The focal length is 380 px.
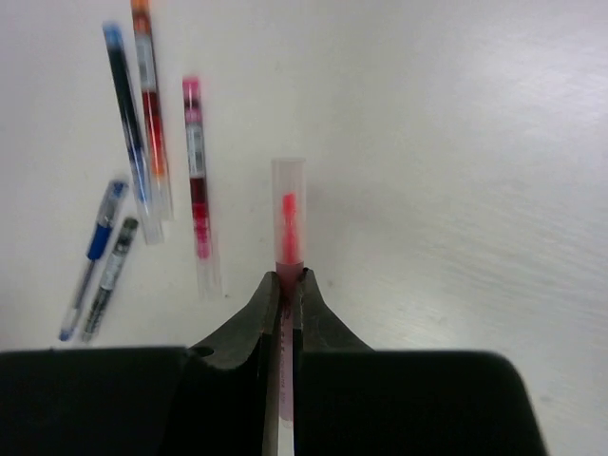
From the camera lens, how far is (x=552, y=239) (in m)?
0.188

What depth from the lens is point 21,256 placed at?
0.987 feet

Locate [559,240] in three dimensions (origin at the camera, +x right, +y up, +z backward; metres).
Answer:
(0.128, -0.005, -0.188)

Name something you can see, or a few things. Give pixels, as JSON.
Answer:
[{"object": "clear pen", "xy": [287, 214]}]

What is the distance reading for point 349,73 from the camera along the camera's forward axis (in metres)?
0.201

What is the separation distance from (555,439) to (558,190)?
0.139m

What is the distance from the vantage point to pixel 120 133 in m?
0.251

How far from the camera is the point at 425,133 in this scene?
7.72 inches

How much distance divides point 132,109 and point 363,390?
10.21 inches

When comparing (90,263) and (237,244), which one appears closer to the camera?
(237,244)

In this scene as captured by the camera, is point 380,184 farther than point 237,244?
No

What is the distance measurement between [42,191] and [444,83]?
288 millimetres

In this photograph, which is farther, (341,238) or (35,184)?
(35,184)

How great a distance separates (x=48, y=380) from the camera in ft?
0.104

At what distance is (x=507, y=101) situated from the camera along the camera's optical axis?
0.599 ft

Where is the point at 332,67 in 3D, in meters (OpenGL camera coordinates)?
(0.014, 0.088, -0.203)

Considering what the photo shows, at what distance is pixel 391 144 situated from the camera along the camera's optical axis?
202 millimetres

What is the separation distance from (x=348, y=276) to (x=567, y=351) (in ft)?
0.400
